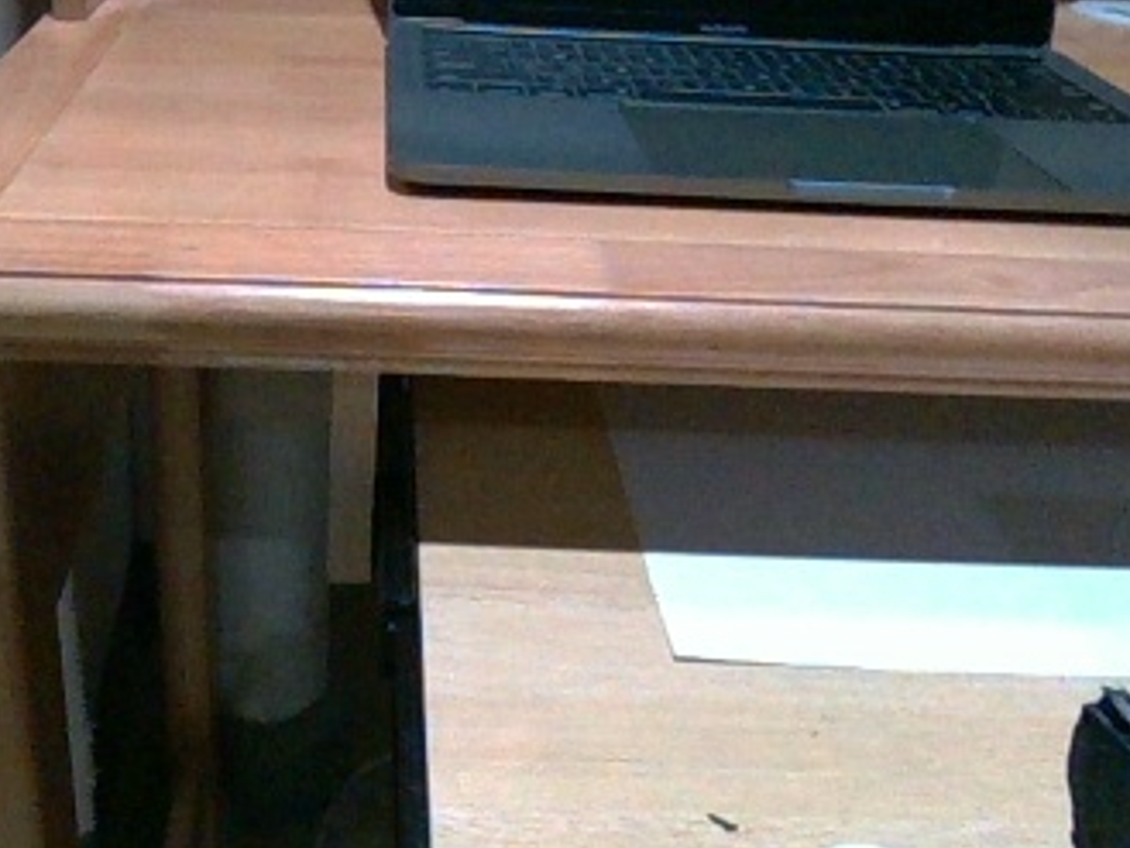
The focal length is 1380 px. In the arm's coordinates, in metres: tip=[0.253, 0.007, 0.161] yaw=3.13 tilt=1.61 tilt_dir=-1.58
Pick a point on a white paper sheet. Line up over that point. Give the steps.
White paper sheet: at (942, 568)
Where the gripper would land: below the image
Error right in the image ≈ 0.155 m
Error up in the image ≈ 0.258 m
Image right, in the arm's axes = (cos(yaw), sin(yaw)) = (cos(3.13), sin(3.13)) = (-1.000, 0.012)
Image up, in the arm's axes = (-sin(yaw), cos(yaw)) = (-0.012, -1.000)
Move = error right * image right + error up * image up = 0.155 * (-1.000, 0.012) + 0.258 * (-0.012, -1.000) = (-0.158, -0.256) m
Target = tip + move = (0.253, 0.007) + (-0.158, -0.256) = (0.095, -0.249) m
Length of the move = sqrt((-0.158)^2 + (-0.256)^2) = 0.301 m
Already lined up (within 0.02 m)? 0.301 >= 0.02, so no
